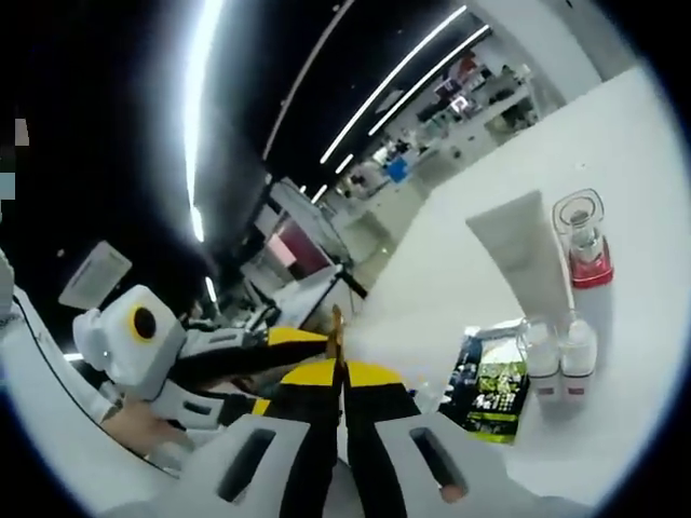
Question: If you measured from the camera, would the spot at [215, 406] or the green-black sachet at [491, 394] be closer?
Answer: The spot at [215, 406]

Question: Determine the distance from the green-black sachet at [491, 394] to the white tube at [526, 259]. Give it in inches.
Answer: Roughly 6.6 inches

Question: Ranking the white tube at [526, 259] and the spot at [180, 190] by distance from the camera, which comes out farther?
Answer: The spot at [180, 190]

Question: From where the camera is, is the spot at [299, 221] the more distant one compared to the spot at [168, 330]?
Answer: Yes

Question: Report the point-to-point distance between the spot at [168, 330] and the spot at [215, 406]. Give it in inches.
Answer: Roughly 3.0 inches

